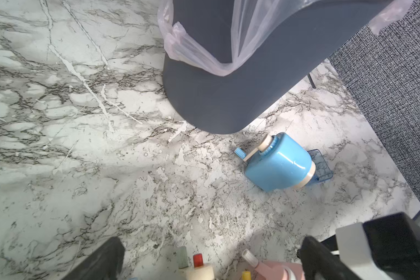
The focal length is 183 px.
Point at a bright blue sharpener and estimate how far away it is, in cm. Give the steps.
Pixel: (278, 167)
Edge pixels: (276, 134), (290, 187)
Size in the image = √((290 − 276)² + (187 − 134)²) = 55 px
True size ≈ 7.2 cm
Depth = focal length × true size / size in the image = 183 × 7.2 / 55 = 24.0 cm
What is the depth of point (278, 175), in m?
0.256
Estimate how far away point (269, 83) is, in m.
0.209
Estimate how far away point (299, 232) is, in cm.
29.7
